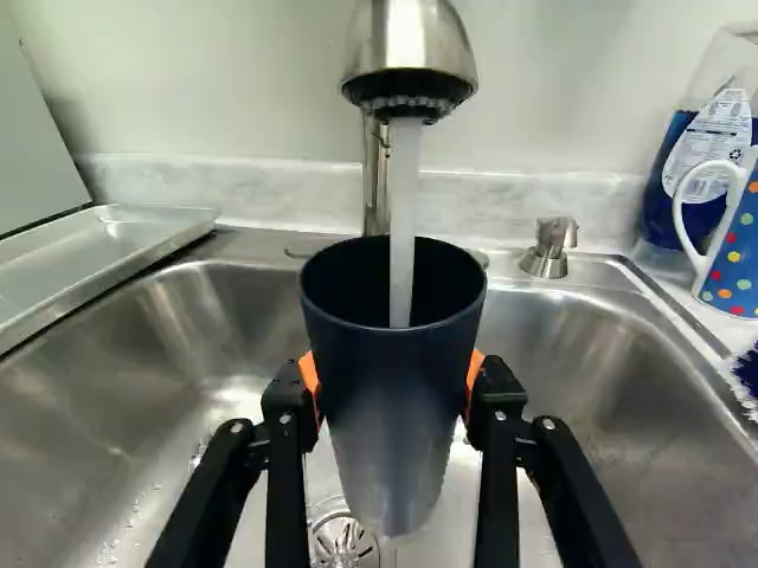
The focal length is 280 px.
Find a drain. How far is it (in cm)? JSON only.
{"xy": [340, 543], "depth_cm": 30.0}
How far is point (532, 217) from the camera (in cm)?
38.3
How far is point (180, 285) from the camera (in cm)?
34.2
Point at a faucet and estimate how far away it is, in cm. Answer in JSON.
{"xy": [546, 260], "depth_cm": 31.7}
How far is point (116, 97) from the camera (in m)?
0.405
